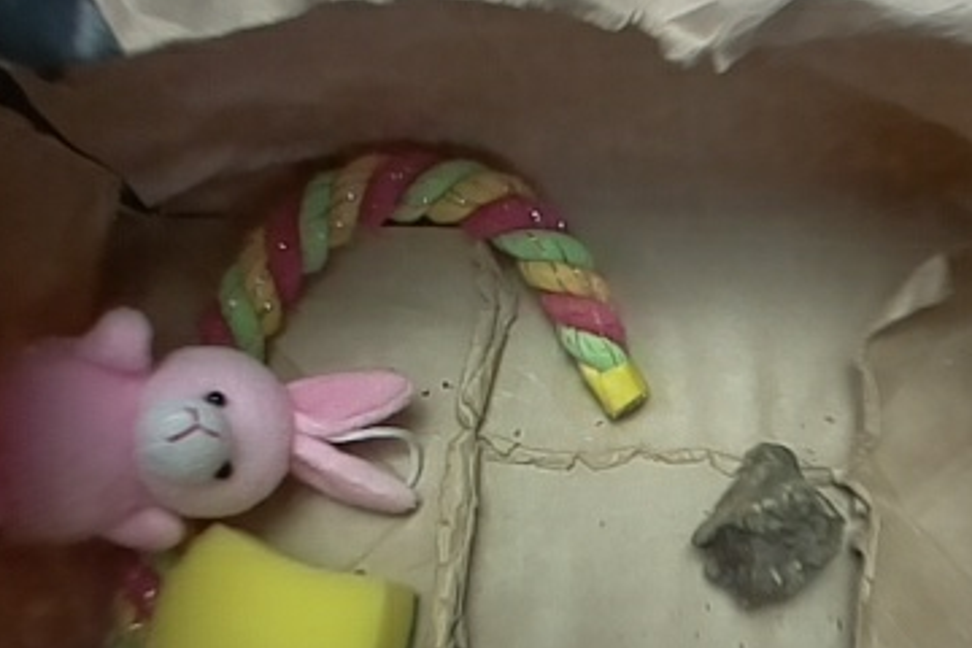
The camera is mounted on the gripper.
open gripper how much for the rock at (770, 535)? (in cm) 4 centimetres
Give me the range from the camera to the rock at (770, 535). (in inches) 8 inches
